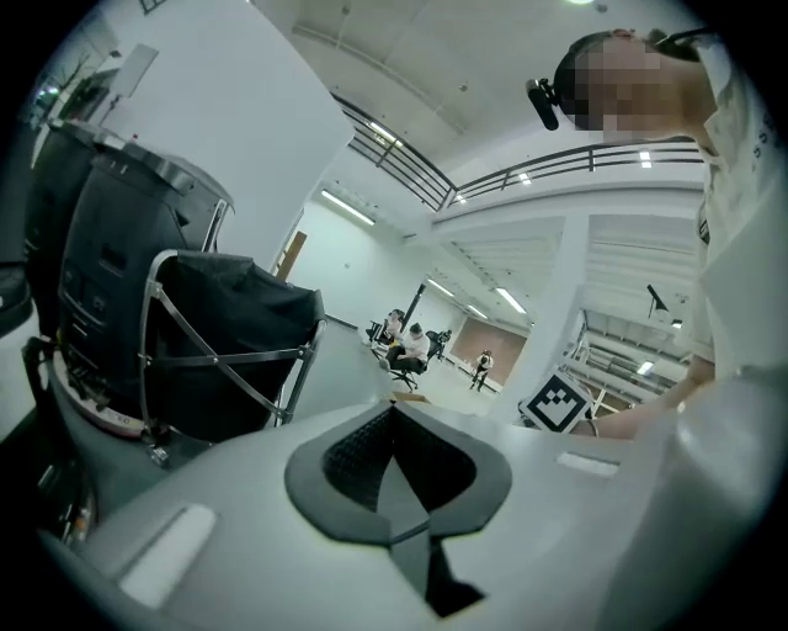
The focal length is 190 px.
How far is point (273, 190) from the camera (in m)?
0.93
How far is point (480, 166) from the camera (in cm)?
346.3
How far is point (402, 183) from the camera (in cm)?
282.7
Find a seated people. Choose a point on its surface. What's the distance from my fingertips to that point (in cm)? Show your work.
Where the fingertips would meet: at (407, 398), depth ≈ 11.0 cm
Seated people: at (409, 355), depth ≈ 304.1 cm
Forward = object depth - fingertip depth = 304.1 - 11.0 = 293.1 cm
Right of the fingertips ≈ 24.4 cm
Down from the fingertips ≈ 65.7 cm
Total distance = √(forward² + right² + down²) = √(293.1² + 24.4² + 65.7²) = 301.4 cm
